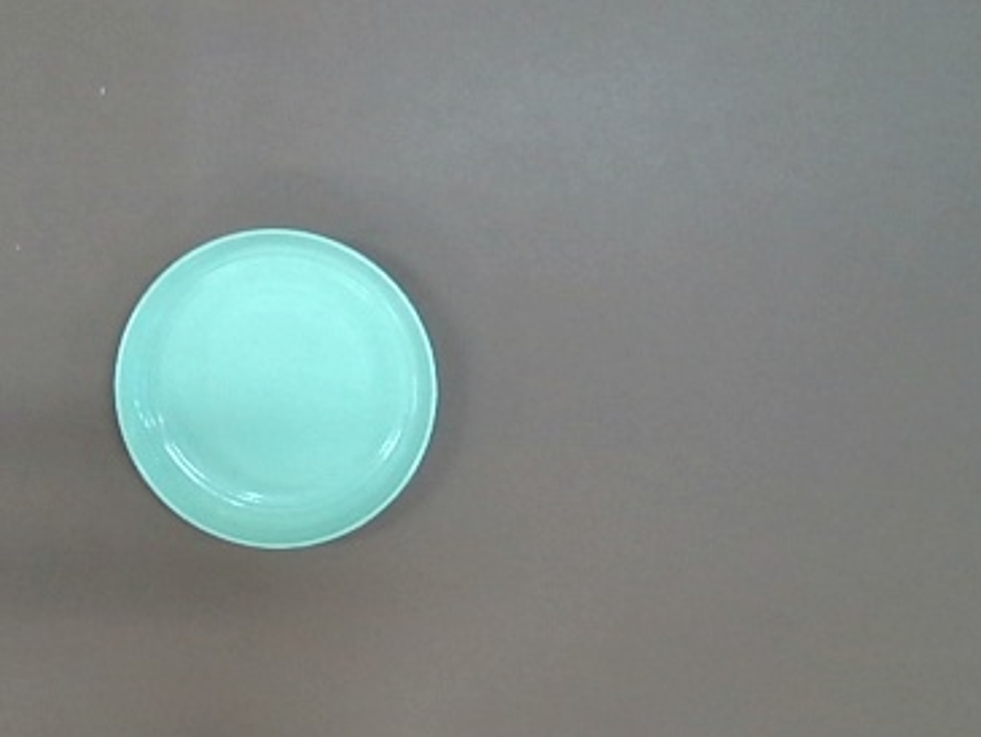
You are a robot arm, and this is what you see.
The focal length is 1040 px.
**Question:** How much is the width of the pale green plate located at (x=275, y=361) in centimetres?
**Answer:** 19.8cm wide.

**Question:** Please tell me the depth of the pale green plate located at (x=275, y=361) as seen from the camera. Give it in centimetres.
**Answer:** Maybe 65.7cm.

